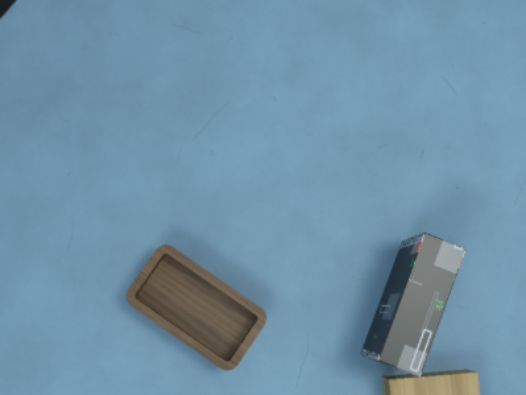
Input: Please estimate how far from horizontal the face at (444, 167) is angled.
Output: 0°.
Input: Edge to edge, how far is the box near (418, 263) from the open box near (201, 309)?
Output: 7.9cm.
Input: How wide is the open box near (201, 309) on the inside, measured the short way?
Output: 4.1cm.
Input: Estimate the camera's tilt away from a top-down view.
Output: 9°.
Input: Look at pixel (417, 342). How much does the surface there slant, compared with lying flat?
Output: 0°.
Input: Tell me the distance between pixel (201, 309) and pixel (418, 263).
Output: 16.9cm.
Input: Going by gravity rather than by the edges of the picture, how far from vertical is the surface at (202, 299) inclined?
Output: 90°.
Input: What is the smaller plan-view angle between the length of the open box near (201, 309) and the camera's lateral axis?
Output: 34°.
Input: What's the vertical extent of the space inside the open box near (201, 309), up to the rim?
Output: 1.8cm.
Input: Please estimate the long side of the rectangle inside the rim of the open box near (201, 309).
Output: 8.7cm.
